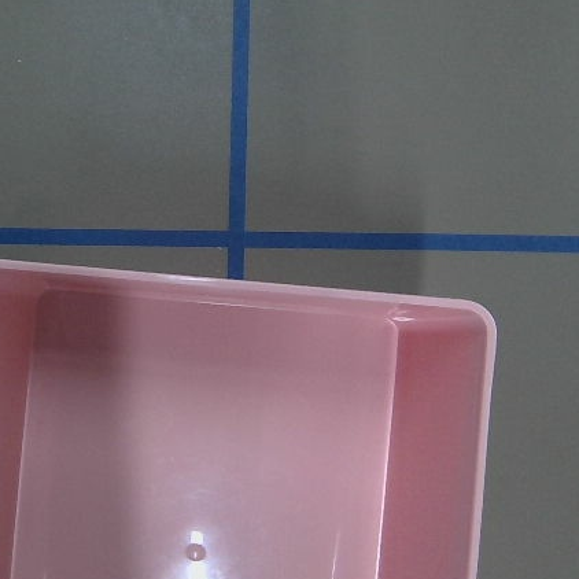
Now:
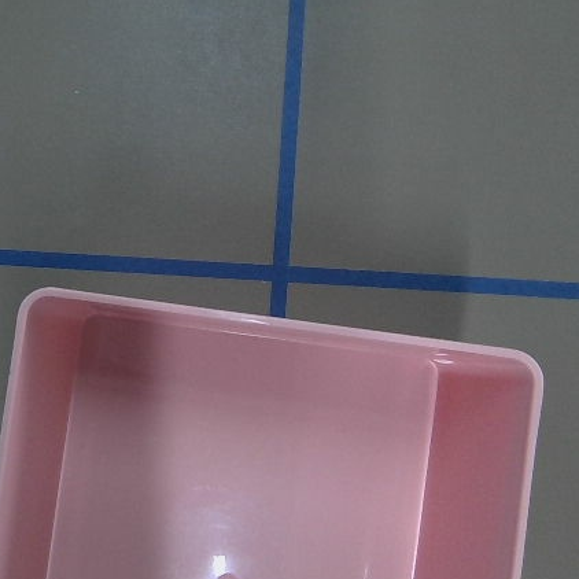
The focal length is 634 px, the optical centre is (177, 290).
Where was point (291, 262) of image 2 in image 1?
[247, 227]
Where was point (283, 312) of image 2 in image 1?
[240, 276]
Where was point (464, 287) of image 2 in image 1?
[421, 244]
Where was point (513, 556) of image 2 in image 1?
[474, 507]
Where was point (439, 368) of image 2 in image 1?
[398, 326]
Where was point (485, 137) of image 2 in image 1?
[436, 92]
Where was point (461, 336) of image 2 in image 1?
[417, 291]
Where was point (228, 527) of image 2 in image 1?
[194, 498]
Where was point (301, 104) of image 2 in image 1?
[250, 65]
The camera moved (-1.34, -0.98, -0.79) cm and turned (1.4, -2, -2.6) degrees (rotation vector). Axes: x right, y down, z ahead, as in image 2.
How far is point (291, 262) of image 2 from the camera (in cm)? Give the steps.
In image 1: (247, 227)
Lens distortion: small
Without the rotation = (247, 227) rotated by (-1.4, 2, 2.6) degrees = (272, 246)
Disparity in x = 272 - 291 = -19 px
Pixels from centre = 272 - 177 = 95 px
Depth = (focal length * move right - pixels from centre * move ahead) / disparity = (634 * (-1.34) - 95 * (-0.79)) / (-19) = (-849.56 - (-75.05)) / (-19) = -774.51 / (-19) = 40.8 cm
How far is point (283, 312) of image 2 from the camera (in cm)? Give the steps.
In image 1: (240, 276)
Lens distortion: small
Without the rotation = (240, 276) rotated by (-1.4, 2, 2.6) degrees = (263, 295)
Disparity in x = 263 - 283 = -20 px
Pixels from centre = 263 - 177 = 86 px
Depth = (focal length * move right - pixels from centre * move ahead) / disparity = (634 * (-1.34) - 86 * (-0.79)) / (-20) = (-849.56 - (-67.94)) / (-20) = -781.62 / (-20) = 39.1 cm
